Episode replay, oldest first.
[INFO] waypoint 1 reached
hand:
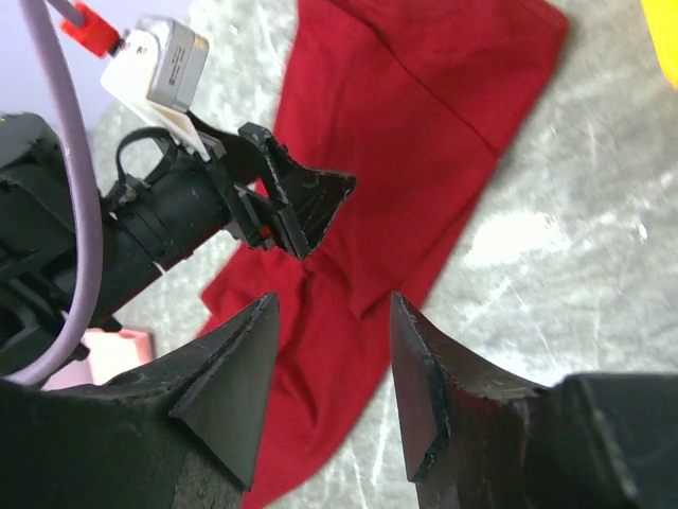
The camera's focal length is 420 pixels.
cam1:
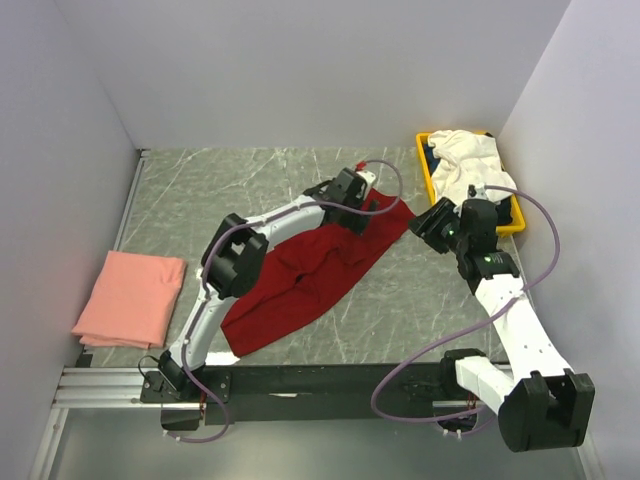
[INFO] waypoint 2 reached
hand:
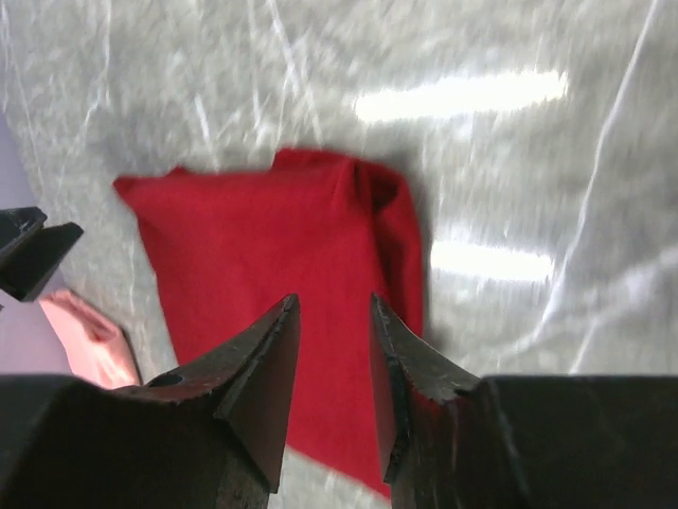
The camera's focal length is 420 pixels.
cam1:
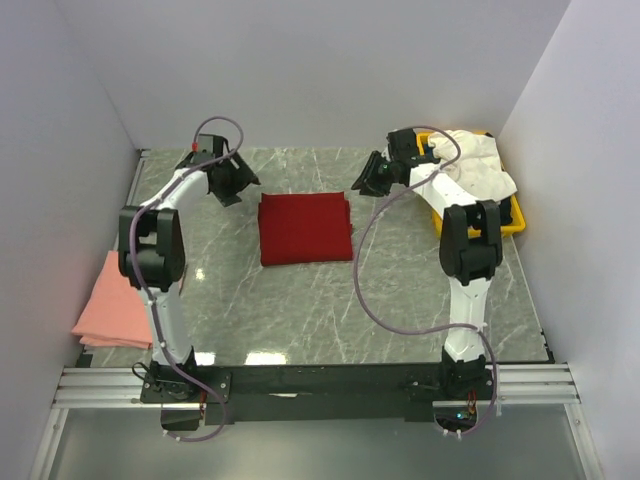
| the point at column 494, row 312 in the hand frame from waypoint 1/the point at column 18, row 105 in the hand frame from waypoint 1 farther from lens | point at column 18, row 105 in the hand frame from waypoint 1 |
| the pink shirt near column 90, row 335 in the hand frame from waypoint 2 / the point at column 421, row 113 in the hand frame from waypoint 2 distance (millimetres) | 555 |
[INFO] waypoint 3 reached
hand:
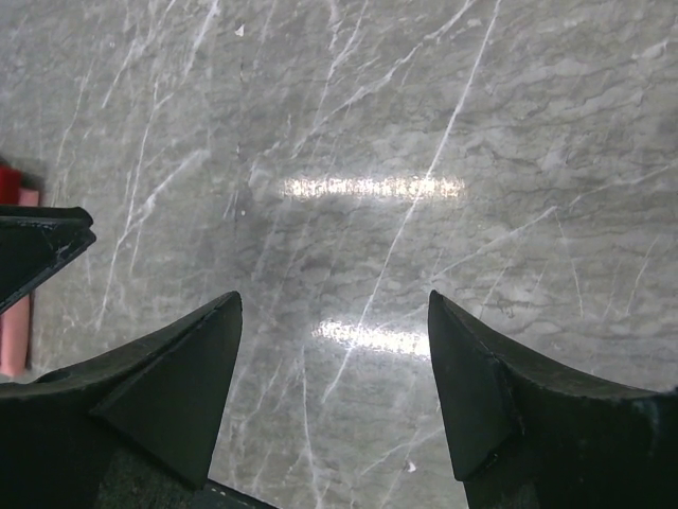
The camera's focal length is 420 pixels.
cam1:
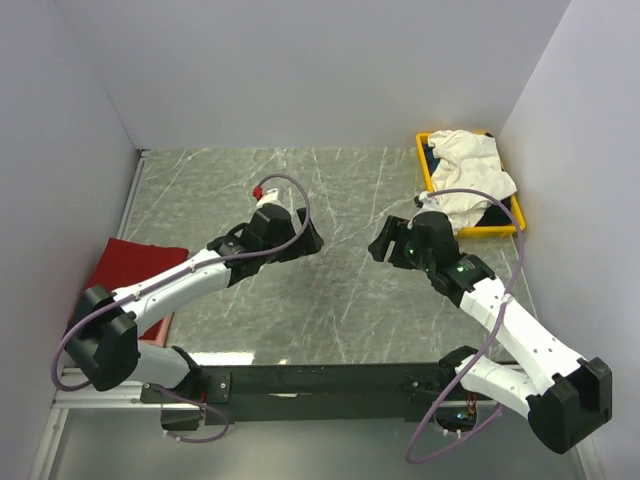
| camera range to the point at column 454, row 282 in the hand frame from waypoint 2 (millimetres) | 219 |
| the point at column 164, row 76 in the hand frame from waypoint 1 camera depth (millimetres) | 213 |
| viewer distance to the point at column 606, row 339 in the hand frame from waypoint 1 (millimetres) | 253 |
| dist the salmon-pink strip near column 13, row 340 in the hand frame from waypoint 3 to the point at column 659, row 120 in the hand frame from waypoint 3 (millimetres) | 678 |
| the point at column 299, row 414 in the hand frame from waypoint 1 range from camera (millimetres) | 427 |
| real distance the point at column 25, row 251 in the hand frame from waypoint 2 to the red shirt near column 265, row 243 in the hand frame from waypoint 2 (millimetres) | 245 |
